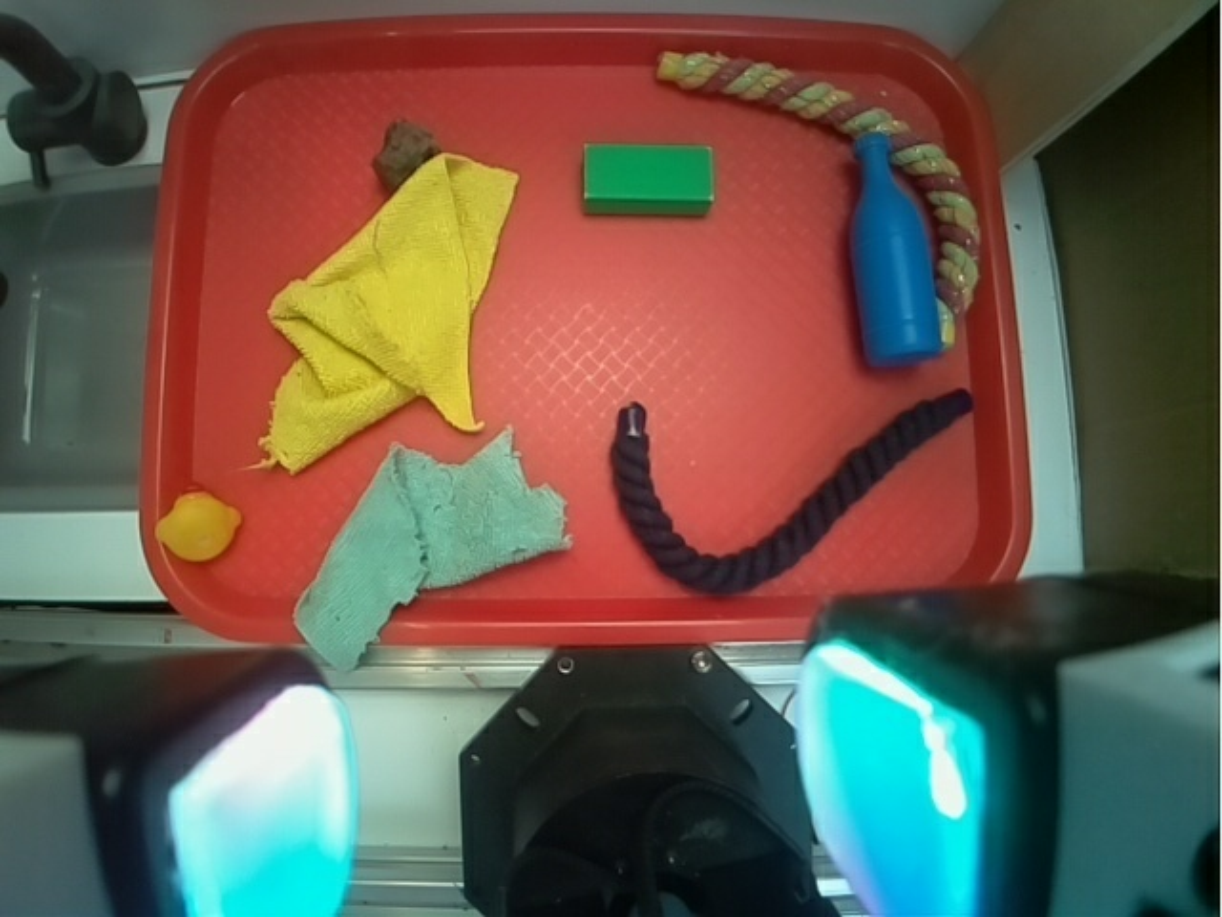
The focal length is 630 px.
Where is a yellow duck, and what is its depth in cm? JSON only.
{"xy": [197, 526], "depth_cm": 27.8}
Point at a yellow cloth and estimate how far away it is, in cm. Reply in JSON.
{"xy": [384, 308], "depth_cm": 29.2}
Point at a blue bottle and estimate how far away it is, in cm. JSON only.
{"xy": [892, 258], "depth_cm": 28.1}
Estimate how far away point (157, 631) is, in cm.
29.7
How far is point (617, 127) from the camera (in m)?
0.313
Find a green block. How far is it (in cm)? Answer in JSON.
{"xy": [648, 176], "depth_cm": 30.0}
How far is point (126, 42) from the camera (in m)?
0.296
